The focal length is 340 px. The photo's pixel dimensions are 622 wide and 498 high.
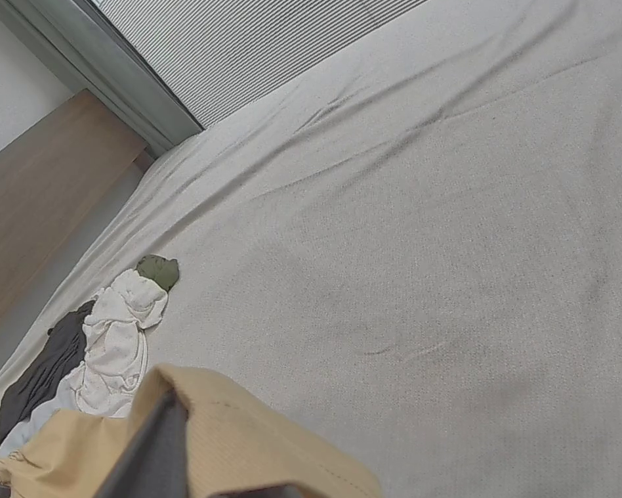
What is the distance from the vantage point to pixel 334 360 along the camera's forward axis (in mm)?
305

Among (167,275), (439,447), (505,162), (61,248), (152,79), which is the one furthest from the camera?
(152,79)

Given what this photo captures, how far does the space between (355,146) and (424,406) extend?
39.1cm

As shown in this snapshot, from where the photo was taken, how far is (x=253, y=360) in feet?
1.149

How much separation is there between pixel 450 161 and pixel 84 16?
1366 mm

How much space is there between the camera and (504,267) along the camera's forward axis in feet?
0.908

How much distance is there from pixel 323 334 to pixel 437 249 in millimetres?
131

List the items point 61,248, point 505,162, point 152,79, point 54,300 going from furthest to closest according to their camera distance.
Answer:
point 152,79, point 61,248, point 54,300, point 505,162

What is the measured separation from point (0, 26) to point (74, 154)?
0.759 metres

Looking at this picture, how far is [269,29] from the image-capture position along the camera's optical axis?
1101mm

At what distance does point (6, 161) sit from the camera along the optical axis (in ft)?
2.667

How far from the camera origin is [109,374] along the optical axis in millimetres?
416

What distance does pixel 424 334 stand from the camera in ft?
0.914

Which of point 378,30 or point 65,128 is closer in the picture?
point 378,30

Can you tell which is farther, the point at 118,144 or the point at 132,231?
the point at 118,144

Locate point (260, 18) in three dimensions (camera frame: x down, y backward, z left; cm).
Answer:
(-83.1, -107.5, 13.6)

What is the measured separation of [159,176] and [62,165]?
382 millimetres

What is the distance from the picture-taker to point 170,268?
0.556 m

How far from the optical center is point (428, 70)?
1.832 ft

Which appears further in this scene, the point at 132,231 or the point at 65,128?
the point at 65,128

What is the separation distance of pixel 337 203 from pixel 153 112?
1.127m

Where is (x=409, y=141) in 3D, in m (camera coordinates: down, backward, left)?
(-0.139, -0.459, -0.138)

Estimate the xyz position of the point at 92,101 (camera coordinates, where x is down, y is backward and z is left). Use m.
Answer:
(-0.637, -1.164, 0.907)
